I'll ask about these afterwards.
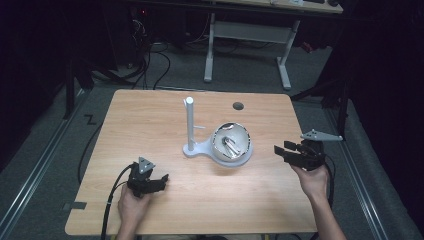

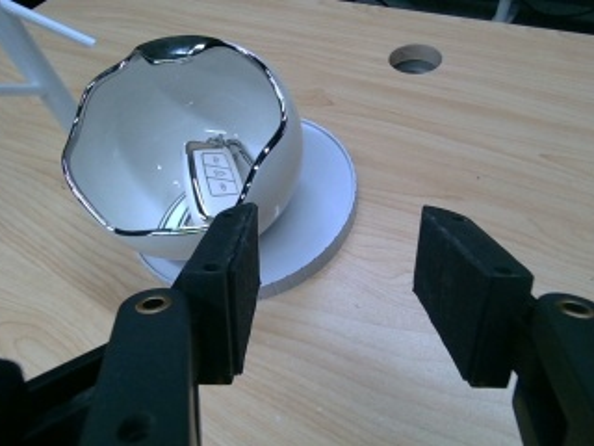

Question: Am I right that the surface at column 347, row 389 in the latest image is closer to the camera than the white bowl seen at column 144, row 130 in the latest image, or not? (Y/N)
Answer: Y

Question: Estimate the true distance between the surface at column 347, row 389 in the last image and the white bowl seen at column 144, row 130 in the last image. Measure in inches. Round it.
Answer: Straight line: 8in.

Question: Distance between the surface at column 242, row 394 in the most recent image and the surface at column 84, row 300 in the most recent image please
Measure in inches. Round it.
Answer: I get 5in.

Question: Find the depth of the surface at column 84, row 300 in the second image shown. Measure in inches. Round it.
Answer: Close to 11in.

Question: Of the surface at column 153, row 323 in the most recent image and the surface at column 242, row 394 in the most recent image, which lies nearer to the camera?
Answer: Pretty sure it's the surface at column 153, row 323 in the most recent image.

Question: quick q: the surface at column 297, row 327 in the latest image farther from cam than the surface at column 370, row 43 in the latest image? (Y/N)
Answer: N

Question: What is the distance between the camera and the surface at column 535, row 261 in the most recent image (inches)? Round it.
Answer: 10in or so.

